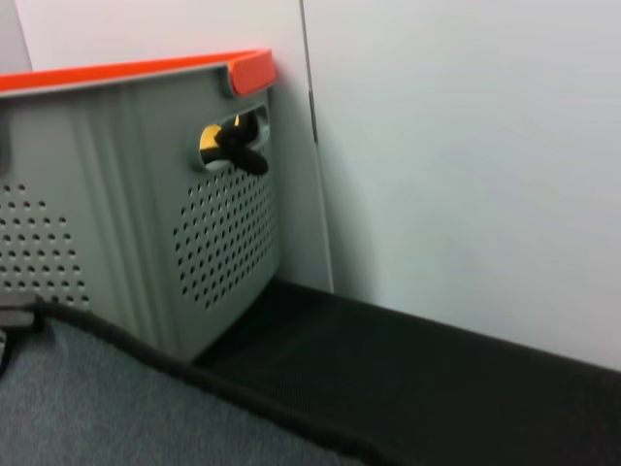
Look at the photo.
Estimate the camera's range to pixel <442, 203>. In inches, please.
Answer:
18.7 inches
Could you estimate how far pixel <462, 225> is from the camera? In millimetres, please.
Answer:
473 millimetres
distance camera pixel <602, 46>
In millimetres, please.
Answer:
377 millimetres
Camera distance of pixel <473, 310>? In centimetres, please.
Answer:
49.6 centimetres
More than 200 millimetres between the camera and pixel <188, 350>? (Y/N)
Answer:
Y
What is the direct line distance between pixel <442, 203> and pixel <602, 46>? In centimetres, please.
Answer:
15.8 centimetres
